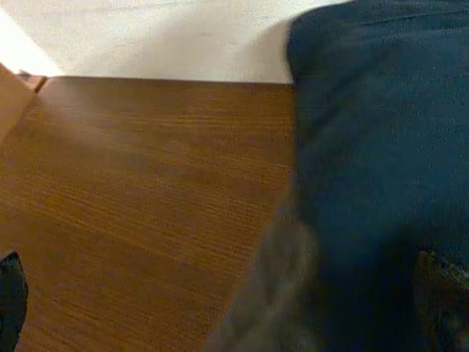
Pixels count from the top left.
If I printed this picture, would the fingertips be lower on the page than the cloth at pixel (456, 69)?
Yes.

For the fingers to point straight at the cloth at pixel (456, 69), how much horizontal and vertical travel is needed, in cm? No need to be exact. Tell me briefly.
9 centimeters right and 3 centimeters up, then it's aligned.

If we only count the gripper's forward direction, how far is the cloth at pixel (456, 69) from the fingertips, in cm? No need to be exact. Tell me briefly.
About 7 centimeters, forward only.

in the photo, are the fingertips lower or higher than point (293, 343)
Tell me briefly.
In the photo, the fingertips appear higher than point (293, 343).

